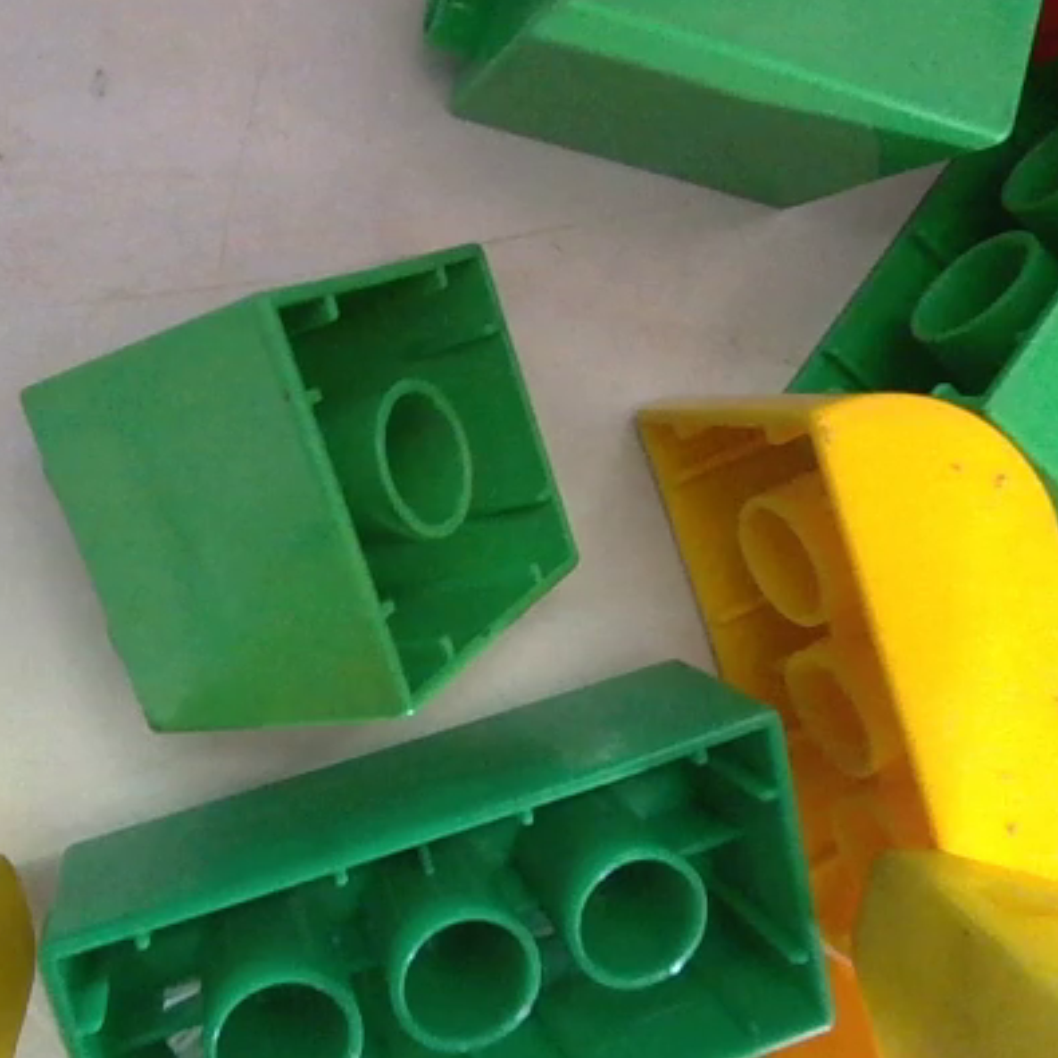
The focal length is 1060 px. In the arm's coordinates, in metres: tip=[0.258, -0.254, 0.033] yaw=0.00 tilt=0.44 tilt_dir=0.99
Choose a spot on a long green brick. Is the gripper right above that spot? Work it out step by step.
Long green brick: pixel (437, 909)
Where the gripper would land: (442, 907)
Error right in the picture ≈ -0.003 m
Error up in the picture ≈ 0.004 m
Picture right, in the arm's axes = (cos(yaw), sin(yaw)) = (cos(0.00), sin(0.00)) = (1.000, 0.000)
Picture up, in the arm's axes = (-sin(yaw), cos(yaw)) = (0.000, 1.000)
Move = error right · picture right + error up · picture up = -0.003 · (1.000, 0.000) + 0.004 · (0.000, 1.000) = (-0.003, 0.004) m
Target = tip + move = (0.258, -0.254) + (-0.003, 0.004) = (0.255, -0.250) m
Distance to move = √((-0.003)² + 0.004²) = 0.005 m
Lined up (within 0.02 m)? 0.005 < 0.02, so yes
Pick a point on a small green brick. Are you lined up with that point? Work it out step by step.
Small green brick: pixel (290, 491)
Where the gripper would land: (442, 907)
Error right in the picture ≈ -0.014 m
Error up in the picture ≈ 0.038 m
Picture right, in the arm's axes = (cos(yaw), sin(yaw)) = (cos(0.00), sin(0.00)) = (1.000, 0.000)
Picture up, in the arm's axes = (-sin(yaw), cos(yaw)) = (0.000, 1.000)
Move = error right · picture right + error up · picture up = -0.014 · (1.000, 0.000) + 0.038 · (0.000, 1.000) = (-0.014, 0.038) m
Target = tip + move = (0.258, -0.254) + (-0.014, 0.038) = (0.244, -0.216) m
Distance to move = √((-0.014)² + 0.038²) = 0.040 m
Lined up (within 0.02 m)? 0.040 ≥ 0.02, so no
